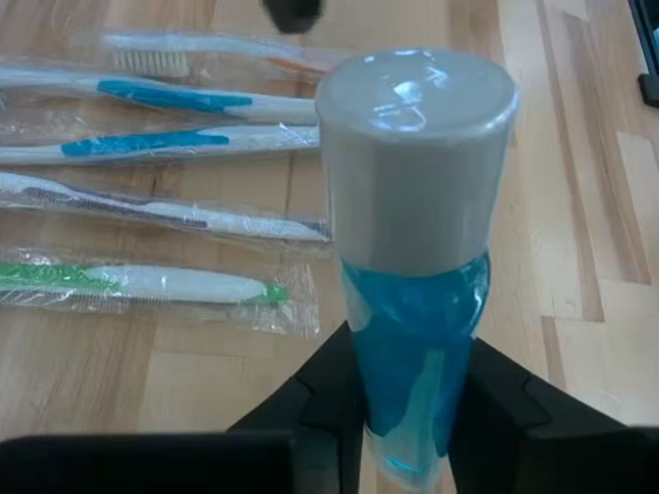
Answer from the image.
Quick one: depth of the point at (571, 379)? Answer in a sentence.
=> The camera is 21.0 centimetres from the point at (571, 379).
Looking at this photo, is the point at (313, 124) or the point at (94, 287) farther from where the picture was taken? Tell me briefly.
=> Looks like the point at (313, 124).
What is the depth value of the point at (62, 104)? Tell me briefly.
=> About 18.3 centimetres.
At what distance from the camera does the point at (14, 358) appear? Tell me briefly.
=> Depth: 15.0 centimetres.
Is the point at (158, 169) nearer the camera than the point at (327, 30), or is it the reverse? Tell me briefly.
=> The point at (158, 169), it seems.
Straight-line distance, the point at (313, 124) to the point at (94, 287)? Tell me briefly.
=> About 11.4 centimetres, straight-line.
